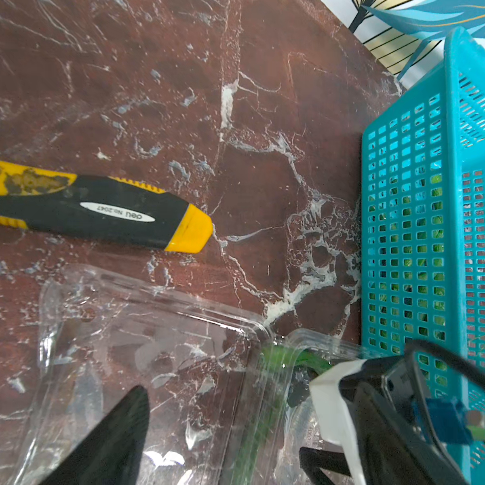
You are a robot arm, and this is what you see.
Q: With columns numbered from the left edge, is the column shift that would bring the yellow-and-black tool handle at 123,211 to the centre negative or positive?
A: positive
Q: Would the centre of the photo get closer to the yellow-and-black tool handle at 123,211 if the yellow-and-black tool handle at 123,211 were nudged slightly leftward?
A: no
